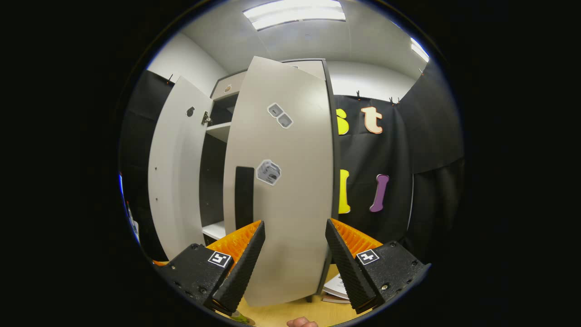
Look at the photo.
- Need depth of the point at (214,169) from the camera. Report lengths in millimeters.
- 585 millimeters.
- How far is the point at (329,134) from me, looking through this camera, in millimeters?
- That's 284 millimeters.
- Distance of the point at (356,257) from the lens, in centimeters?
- 6.8 centimeters or so.
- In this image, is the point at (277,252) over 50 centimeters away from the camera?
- no
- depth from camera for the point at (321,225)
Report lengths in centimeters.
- Roughly 27.3 centimeters.
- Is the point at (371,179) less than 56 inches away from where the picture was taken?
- yes
